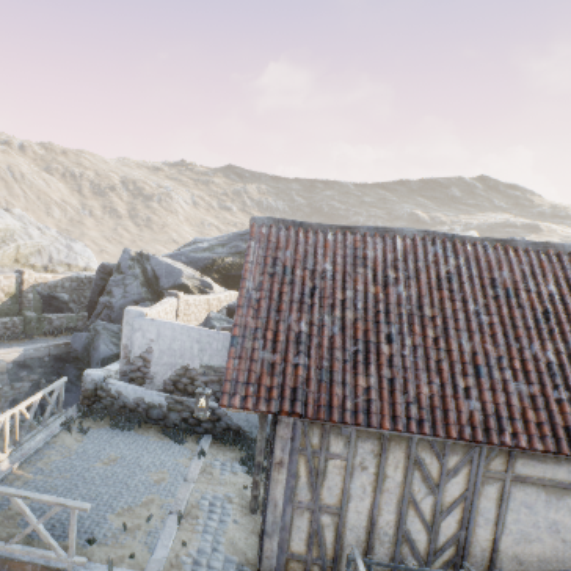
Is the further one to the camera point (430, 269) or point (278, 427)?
point (430, 269)

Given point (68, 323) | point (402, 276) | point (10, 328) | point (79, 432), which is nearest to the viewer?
point (402, 276)

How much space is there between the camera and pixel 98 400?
14.4 meters

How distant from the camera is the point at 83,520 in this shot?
29.1ft

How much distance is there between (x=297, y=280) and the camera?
9.52 metres

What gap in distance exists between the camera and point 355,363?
8435 millimetres

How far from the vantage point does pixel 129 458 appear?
38.5 feet

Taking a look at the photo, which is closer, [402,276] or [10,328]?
[402,276]

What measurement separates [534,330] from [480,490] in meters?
2.90

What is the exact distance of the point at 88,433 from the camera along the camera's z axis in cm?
1280

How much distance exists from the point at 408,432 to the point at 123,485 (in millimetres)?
6353

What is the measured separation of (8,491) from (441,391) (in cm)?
706

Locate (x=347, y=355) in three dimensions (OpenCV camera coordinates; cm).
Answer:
(96, 117, 848)

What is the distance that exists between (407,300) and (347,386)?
222 cm

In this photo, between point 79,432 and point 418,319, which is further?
point 79,432

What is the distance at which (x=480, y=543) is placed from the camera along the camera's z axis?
804cm

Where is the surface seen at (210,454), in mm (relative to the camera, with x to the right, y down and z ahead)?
(-1974, 4430, 12782)

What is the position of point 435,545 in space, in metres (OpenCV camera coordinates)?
(2.23, 4.01, 8.03)

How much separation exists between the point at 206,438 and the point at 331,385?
22.3ft

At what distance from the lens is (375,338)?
883 cm

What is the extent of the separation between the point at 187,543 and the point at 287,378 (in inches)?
147

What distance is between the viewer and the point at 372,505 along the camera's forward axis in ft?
26.2

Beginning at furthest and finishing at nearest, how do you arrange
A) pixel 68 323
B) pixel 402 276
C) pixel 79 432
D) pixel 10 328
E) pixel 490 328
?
1. pixel 68 323
2. pixel 10 328
3. pixel 79 432
4. pixel 402 276
5. pixel 490 328
